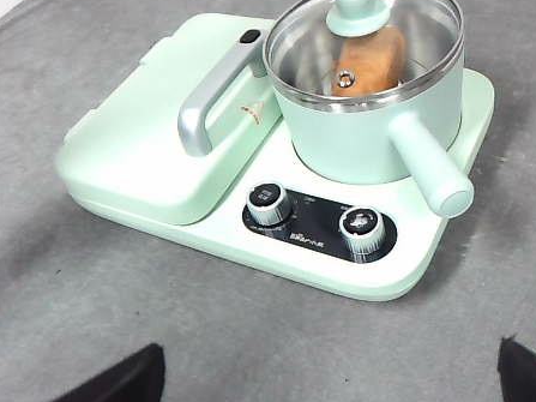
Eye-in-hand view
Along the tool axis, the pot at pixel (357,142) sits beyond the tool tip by 11.8in.
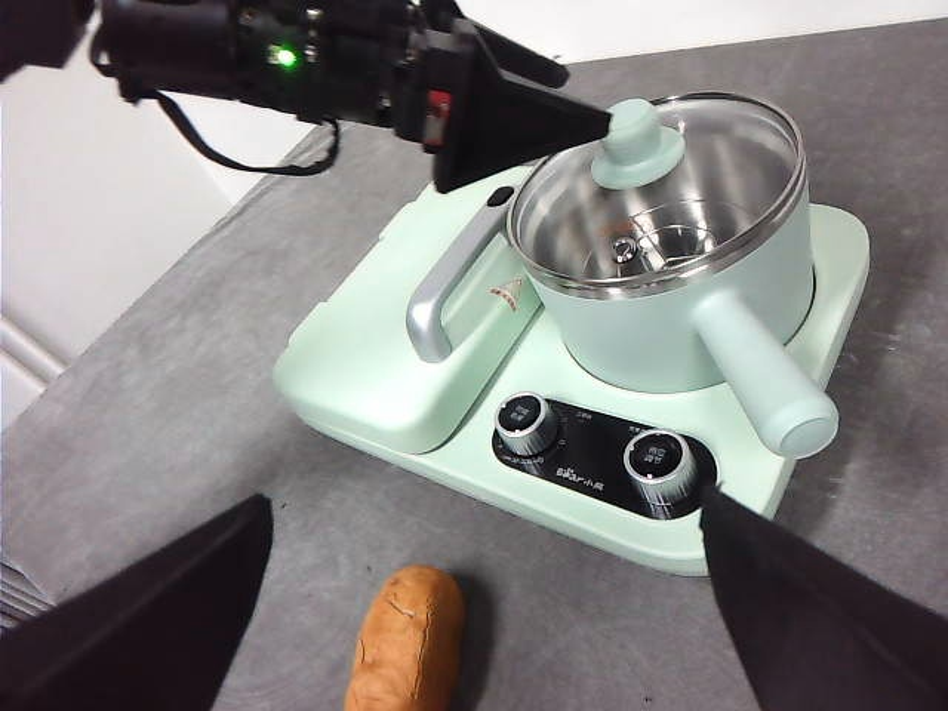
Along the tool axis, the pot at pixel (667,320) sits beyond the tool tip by 8.3in.
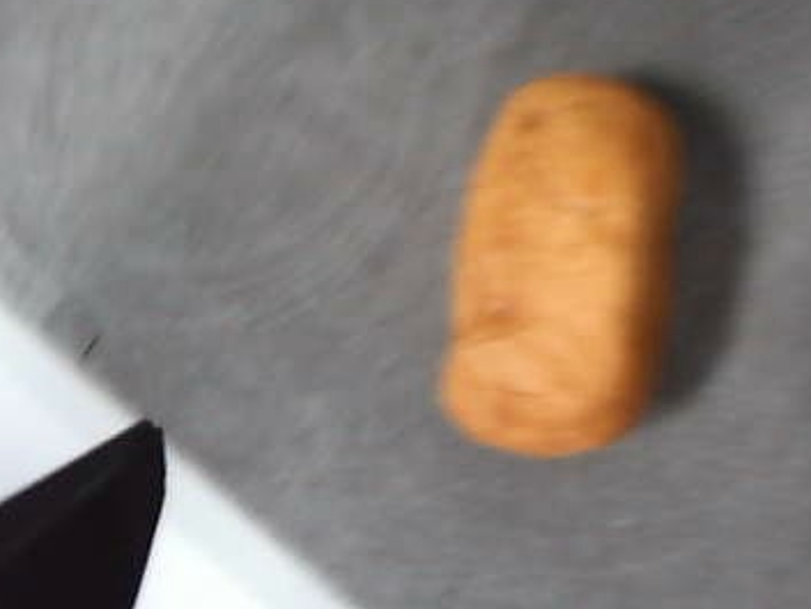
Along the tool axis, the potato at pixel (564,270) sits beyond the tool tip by 4.0in.
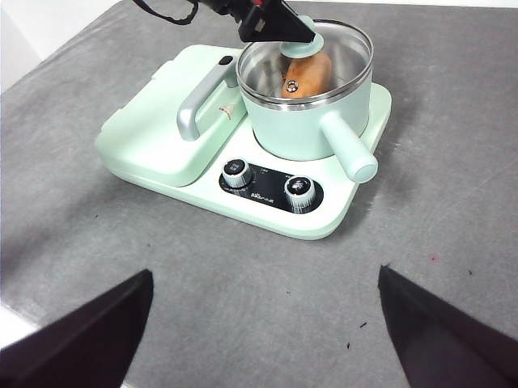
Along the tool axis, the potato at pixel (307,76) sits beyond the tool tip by 12.9in.
